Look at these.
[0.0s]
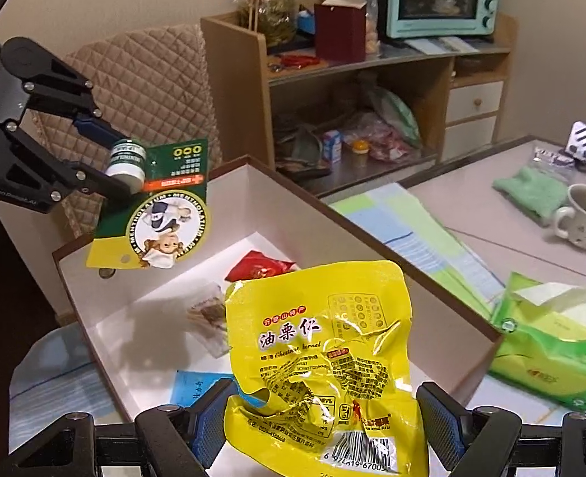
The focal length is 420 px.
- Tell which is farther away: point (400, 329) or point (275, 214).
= point (275, 214)
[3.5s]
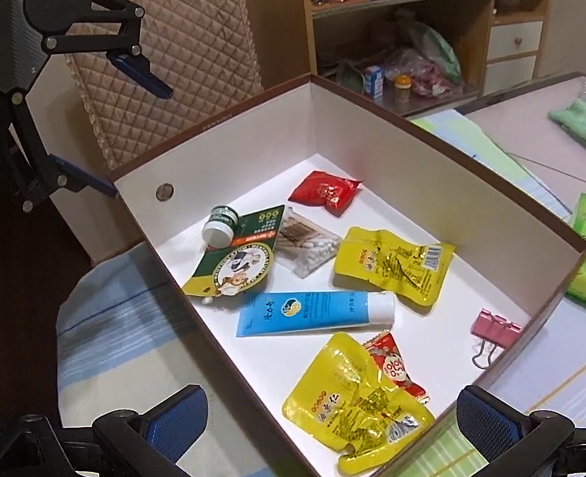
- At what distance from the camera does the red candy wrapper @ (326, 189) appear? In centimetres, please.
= 45.1
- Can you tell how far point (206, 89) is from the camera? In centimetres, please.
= 96.0
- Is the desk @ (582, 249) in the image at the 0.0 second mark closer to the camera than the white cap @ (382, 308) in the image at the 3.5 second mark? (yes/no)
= No.
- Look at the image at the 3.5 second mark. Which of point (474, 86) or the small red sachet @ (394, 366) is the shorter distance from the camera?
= small red sachet @ (394, 366)
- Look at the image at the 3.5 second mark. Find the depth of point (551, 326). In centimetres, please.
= 32.9
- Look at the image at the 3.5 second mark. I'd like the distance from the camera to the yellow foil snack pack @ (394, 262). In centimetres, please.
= 38.1
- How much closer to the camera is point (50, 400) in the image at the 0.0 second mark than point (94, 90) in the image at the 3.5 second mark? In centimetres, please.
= 43.2
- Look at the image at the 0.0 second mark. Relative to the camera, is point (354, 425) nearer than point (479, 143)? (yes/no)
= Yes.
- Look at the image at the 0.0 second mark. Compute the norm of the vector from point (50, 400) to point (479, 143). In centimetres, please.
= 145.8
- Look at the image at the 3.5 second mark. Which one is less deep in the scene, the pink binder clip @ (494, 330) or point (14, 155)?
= point (14, 155)
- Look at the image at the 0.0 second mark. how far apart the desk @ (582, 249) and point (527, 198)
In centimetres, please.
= 11.7
